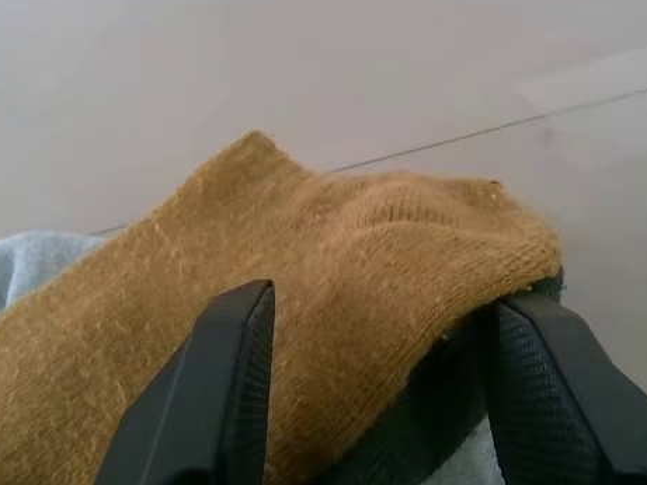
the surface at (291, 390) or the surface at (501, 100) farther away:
the surface at (501, 100)
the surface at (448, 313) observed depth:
8.8 cm
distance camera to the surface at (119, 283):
11.9 cm
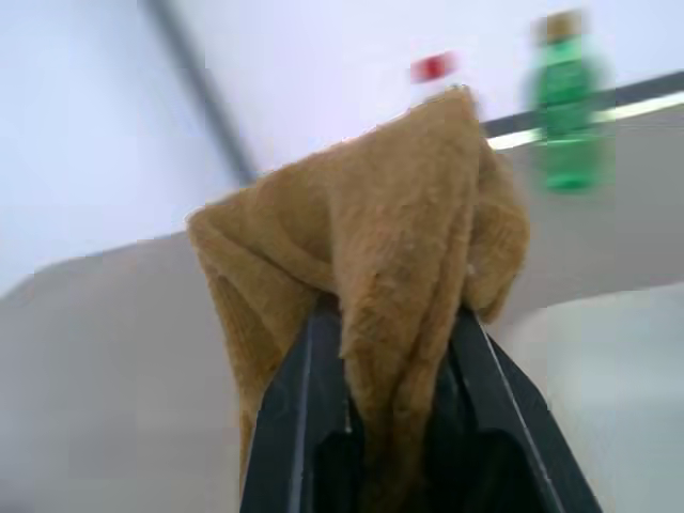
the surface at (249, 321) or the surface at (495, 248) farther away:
the surface at (249, 321)
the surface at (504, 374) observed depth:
6.0 cm
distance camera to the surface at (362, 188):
7.6 cm
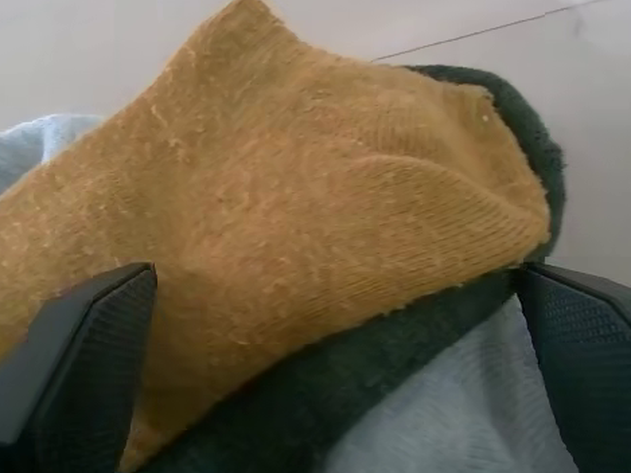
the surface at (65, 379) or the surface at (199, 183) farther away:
the surface at (199, 183)
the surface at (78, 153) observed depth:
11.3 cm
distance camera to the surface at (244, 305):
9.2 cm
